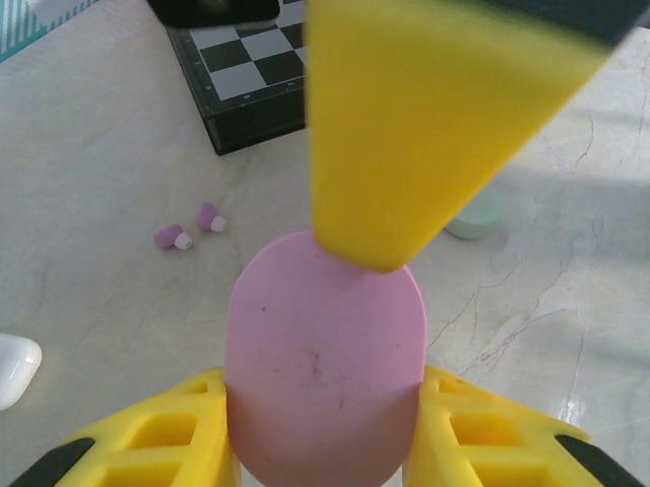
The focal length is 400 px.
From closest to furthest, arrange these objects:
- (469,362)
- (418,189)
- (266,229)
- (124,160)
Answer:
(418,189), (469,362), (266,229), (124,160)

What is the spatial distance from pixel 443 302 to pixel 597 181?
17.9 centimetres

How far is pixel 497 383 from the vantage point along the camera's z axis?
0.785 ft

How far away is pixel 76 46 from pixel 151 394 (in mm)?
423

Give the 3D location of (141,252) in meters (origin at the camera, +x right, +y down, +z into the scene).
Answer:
(-0.133, 0.005, 0.298)

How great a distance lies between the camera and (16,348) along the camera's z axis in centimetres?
24.2

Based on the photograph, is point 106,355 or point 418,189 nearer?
point 418,189

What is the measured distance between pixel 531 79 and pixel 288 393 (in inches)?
2.49

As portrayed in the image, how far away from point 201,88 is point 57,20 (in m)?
0.332

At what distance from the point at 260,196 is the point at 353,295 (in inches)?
10.28

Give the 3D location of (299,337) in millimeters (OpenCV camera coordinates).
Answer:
(-4, 17, 74)

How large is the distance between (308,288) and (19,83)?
1.642 ft

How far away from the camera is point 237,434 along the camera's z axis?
0.255 ft

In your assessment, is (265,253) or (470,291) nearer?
(265,253)

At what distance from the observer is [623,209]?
0.306 metres

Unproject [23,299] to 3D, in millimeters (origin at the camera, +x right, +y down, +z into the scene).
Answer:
(-209, 39, 280)

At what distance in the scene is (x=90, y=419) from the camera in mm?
235

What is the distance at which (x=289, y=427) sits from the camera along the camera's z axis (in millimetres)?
76

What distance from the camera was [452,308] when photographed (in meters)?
0.266

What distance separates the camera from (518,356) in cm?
24.7

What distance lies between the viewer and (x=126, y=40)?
0.458 meters

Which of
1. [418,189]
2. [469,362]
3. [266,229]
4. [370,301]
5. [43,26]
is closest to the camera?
[418,189]

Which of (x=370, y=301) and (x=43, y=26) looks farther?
(x=43, y=26)
